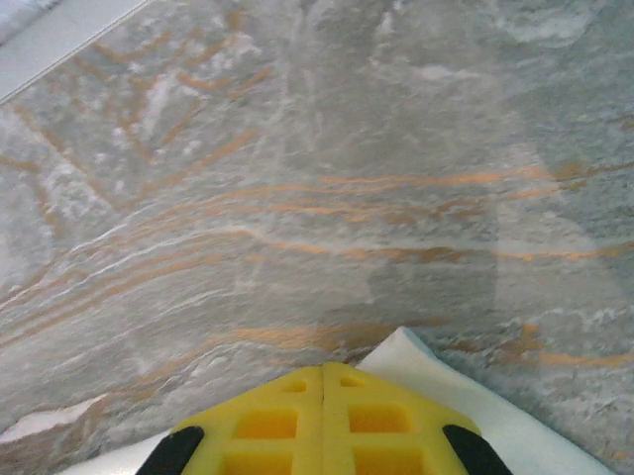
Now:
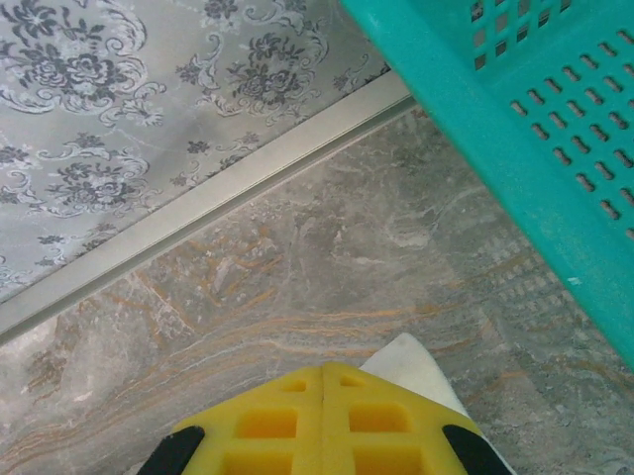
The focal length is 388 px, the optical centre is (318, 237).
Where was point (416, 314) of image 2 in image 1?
[541, 182]
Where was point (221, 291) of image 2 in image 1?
[156, 136]
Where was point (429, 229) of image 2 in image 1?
[592, 1]
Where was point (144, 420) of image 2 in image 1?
[36, 349]
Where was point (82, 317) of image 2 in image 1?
out of view
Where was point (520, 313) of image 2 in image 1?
out of view
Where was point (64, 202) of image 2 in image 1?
out of view
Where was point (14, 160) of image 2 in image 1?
out of view
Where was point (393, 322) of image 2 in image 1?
[491, 196]
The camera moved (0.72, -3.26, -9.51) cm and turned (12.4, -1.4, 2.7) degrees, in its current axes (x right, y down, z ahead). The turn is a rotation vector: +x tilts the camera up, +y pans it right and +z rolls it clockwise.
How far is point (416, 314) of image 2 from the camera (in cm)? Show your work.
Same point in image 1: (541, 182)
Lens distortion: small
Without the rotation = (541, 182) rotated by (-12.4, 1.4, -2.7) degrees = (551, 255)
Parallax in x = 551 - 416 = 135 px
Pixels from centre = 551 - 318 = 233 px
Depth = (focal length * move right - pixels from centre * move ahead) / parallax = (388 * 0.72 - 233 * (-9.51)) / 135 = (279.36 - (-2215.83)) / 135 = 2495.19 / 135 = 18.5 cm
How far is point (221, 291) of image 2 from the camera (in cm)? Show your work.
Same point in image 1: (156, 136)
Lens distortion: small
Without the rotation = (156, 136) rotated by (-12.4, 1.4, -2.7) degrees = (169, 230)
Parallax in y = 230 - 291 = -61 px
Pixels from centre = 230 - 237 = -7 px
Depth = (focal length * move down - pixels from centre * move ahead) / parallax = (388 * (-3.26) - (-7) * (-9.51)) / (-61) = (-1264.88 - 66.57) / (-61) = -1331.45 / (-61) = 21.8 cm
